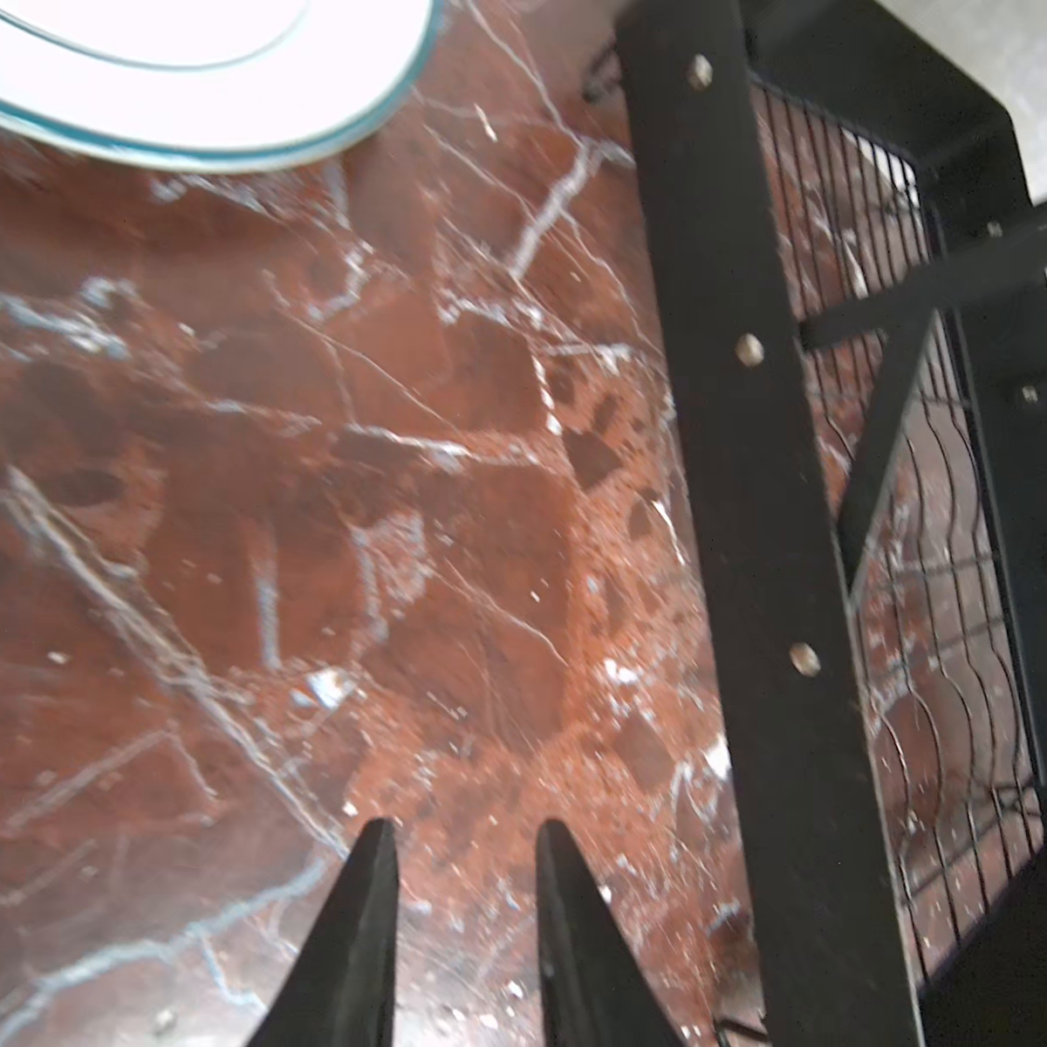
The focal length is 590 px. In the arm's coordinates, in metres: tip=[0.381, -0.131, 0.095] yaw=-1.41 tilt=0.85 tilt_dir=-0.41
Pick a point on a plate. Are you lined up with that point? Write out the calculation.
Plate: pixel (174, 85)
Spot straight below the gripper: (321, 771)
Error right in the picture ≈ -0.055 m
Error up in the picture ≈ 0.175 m
Picture right, in the arm's axes = (cos(yaw), sin(yaw)) = (cos(-1.41), sin(-1.41)) = (0.160, -0.987)
Picture up, in the arm's axes = (-sin(yaw), cos(yaw)) = (0.987, 0.160)
Move = error right × picture right + error up × picture up = -0.055 × (0.160, -0.987) + 0.175 × (0.987, 0.160) = (0.164, 0.082) m
Goal = tip + move = (0.381, -0.131) + (0.164, 0.082) = (0.545, -0.049) m
Length of the move = √(0.164² + 0.082²) = 0.183 m
Lined up (within 0.02 m)? 0.183 ≥ 0.02, so no
